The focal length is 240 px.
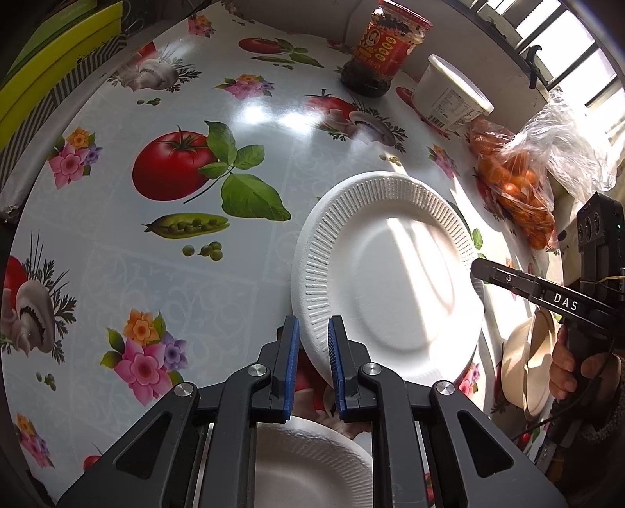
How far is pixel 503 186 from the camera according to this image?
10.08 inches

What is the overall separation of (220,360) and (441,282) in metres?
0.175

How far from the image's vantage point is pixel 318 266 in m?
0.139

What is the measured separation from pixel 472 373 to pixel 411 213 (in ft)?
0.531

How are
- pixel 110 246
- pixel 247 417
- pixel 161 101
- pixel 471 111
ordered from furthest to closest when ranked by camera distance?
pixel 471 111 → pixel 161 101 → pixel 110 246 → pixel 247 417

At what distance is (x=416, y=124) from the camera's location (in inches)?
10.30

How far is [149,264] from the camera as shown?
0.124 m

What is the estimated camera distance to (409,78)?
0.328 metres

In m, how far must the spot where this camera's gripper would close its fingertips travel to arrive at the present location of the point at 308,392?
0.044

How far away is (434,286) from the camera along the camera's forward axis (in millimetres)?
176

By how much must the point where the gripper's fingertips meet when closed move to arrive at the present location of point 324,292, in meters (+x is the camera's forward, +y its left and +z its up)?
(0.007, -0.008, 0.017)

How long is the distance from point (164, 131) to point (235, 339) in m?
0.172

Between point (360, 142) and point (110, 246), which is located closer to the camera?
point (110, 246)

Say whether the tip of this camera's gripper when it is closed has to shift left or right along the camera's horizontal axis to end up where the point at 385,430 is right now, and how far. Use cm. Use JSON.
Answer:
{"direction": "right", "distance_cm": 2.0}

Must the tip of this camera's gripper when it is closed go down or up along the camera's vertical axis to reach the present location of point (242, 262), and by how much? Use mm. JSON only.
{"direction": "up", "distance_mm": 35}

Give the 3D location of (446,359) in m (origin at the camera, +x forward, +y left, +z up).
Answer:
(0.157, -0.107, -0.076)

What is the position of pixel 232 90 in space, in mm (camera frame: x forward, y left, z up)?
(184, 78, 170)

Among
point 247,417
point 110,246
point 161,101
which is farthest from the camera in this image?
point 161,101

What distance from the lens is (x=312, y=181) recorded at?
0.175m

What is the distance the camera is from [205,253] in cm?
13.7

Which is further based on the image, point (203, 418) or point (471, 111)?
point (471, 111)

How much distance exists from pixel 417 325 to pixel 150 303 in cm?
18.2

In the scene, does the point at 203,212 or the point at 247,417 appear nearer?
the point at 247,417

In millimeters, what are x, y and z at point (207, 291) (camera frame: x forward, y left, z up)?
(131, 61, -17)

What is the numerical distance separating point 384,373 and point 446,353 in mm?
124

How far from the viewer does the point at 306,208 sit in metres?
0.166

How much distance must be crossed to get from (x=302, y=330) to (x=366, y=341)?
1.86 inches
